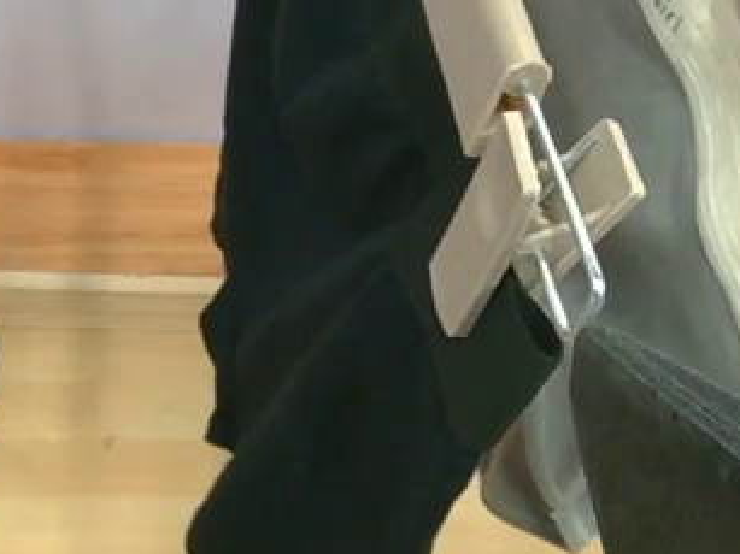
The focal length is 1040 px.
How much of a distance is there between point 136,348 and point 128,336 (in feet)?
0.034

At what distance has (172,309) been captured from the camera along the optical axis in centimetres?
70.0

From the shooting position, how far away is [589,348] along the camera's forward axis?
0.142 meters

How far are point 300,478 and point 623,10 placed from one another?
18.4 centimetres

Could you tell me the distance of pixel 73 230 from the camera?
29.78 inches

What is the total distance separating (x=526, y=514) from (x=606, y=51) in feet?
0.568

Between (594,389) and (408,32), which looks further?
(408,32)

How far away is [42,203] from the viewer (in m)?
0.764

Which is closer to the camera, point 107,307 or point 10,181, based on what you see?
point 107,307

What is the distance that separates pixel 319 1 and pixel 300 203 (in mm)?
72

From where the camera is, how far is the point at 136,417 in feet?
2.222

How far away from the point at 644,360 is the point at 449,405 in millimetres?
126

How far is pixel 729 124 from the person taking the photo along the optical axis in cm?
29.1

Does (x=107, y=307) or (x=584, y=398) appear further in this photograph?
(x=107, y=307)

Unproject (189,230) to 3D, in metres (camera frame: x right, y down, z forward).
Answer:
(-0.138, -0.036, 0.780)

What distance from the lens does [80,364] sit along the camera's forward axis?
690 mm

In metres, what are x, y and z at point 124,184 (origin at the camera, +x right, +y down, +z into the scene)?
(-0.192, -0.072, 0.793)

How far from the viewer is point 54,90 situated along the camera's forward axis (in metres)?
0.761

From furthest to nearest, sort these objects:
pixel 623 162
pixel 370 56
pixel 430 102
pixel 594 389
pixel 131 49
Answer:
pixel 131 49 → pixel 370 56 → pixel 430 102 → pixel 623 162 → pixel 594 389

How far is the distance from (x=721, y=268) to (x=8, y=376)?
20.16 inches

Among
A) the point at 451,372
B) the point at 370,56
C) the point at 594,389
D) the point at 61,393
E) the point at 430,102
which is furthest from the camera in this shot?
the point at 61,393

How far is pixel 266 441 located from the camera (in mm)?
338

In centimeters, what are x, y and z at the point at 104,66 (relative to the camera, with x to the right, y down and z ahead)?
(-19.8, -15.7, 75.1)
